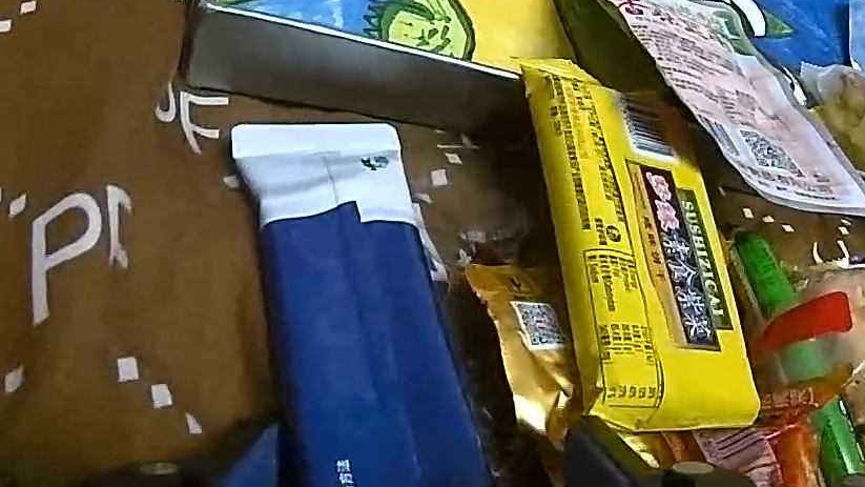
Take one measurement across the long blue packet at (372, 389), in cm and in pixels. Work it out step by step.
Real size ≈ 3.7 cm
Edge pixels: (284, 416), (460, 364)
Size in the image = √((460 - 284)² + (416 - 364)²) = 184 px
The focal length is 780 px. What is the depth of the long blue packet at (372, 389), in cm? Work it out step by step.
Depth = focal length × real size / size in the image = 780 × 3.7 / 184 = 15.7 cm
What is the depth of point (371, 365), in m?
0.15
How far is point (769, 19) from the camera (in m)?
0.36
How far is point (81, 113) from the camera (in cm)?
16.3
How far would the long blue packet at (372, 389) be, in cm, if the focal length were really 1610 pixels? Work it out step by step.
Depth = focal length × real size / size in the image = 1610 × 3.7 / 184 = 32.4 cm
